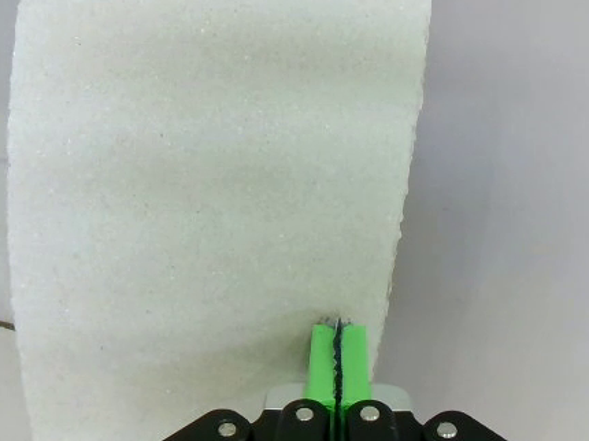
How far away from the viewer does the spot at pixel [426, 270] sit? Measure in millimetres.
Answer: Roughly 234 millimetres.
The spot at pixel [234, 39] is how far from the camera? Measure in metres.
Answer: About 0.118 metres from the camera.
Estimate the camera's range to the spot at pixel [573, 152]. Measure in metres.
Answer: Close to 0.219 metres.
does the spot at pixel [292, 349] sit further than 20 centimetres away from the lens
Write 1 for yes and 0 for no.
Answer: 0
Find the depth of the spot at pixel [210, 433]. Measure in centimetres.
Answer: 9.6 centimetres.
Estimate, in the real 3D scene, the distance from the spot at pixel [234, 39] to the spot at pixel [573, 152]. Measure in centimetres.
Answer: roughly 18.4 centimetres
